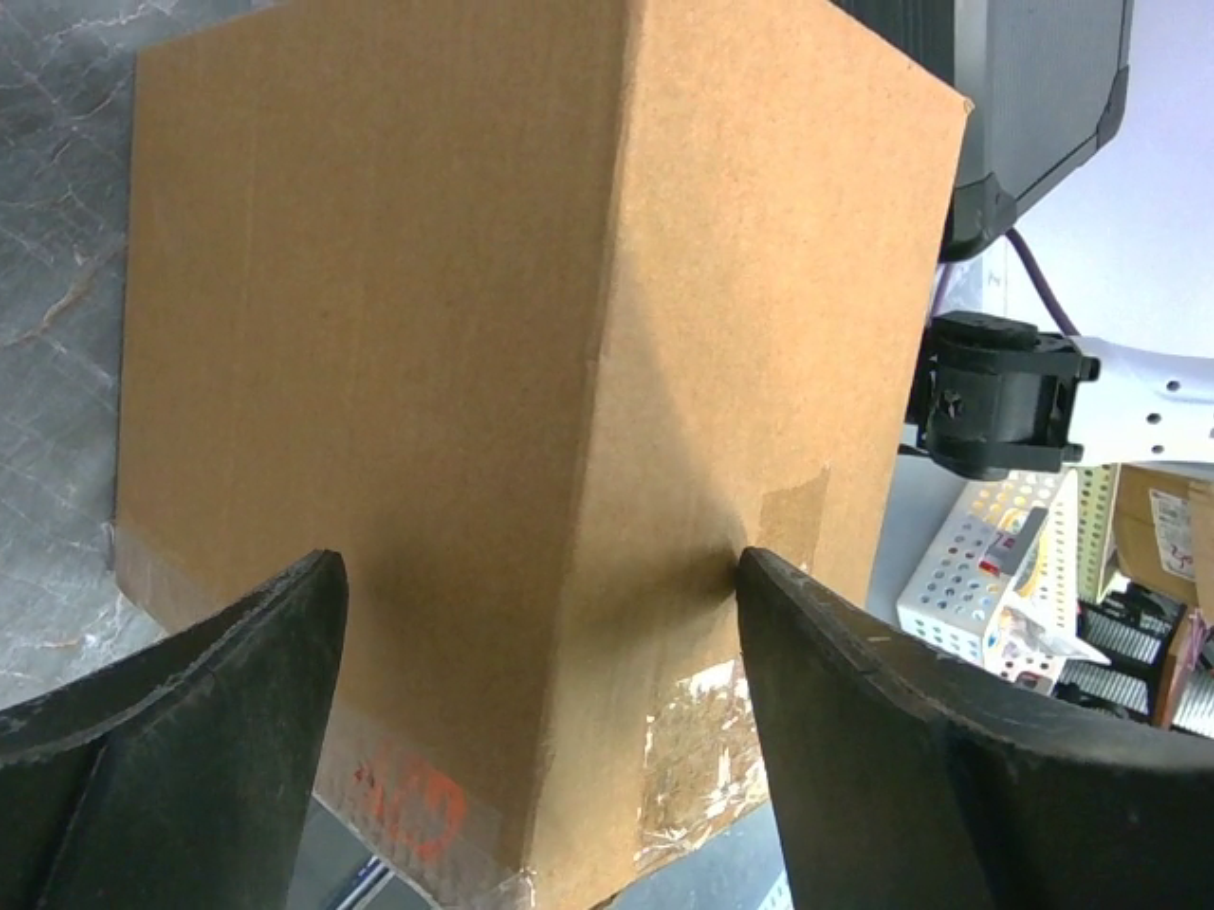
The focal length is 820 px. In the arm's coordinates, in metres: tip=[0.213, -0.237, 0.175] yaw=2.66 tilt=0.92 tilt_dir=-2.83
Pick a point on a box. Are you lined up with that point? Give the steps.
Box: pixel (537, 228)
Where the gripper would land, going straight down: (537, 559)
Error right in the image ≈ -0.013 m
Error up in the image ≈ 0.057 m
Image right, in the arm's axes = (cos(yaw), sin(yaw)) = (cos(2.66), sin(2.66)) = (-0.886, 0.463)
Image up, in the arm's axes = (-sin(yaw), cos(yaw)) = (-0.463, -0.886)
Move = error right * image right + error up * image up = -0.013 * (-0.886, 0.463) + 0.057 * (-0.463, -0.886) = (-0.015, -0.057) m
Goal = tip + move = (0.213, -0.237) + (-0.015, -0.057) = (0.198, -0.294) m
Length of the move = sqrt((-0.015)^2 + (-0.057)^2) = 0.059 m
Lined up (within 0.02 m)? 0.059 >= 0.02, so no
